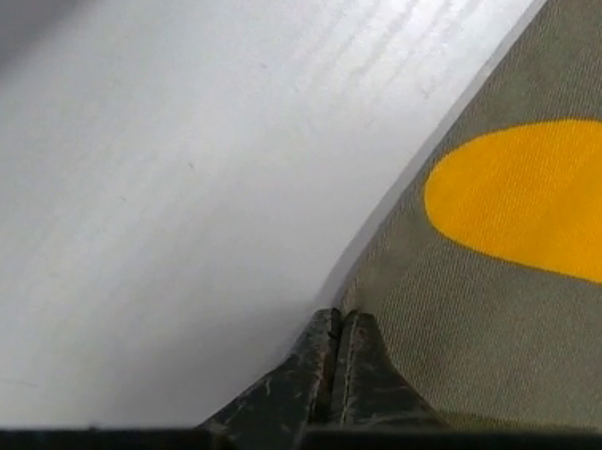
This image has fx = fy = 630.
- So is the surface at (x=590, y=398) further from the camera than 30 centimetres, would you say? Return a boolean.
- False
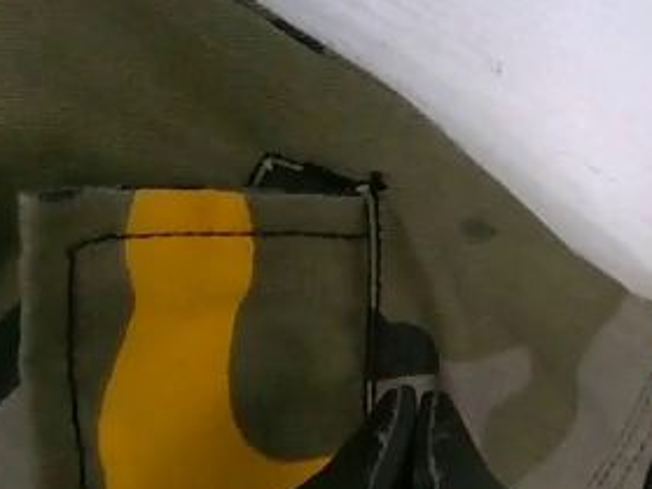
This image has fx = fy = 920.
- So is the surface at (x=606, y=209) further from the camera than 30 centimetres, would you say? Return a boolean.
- False
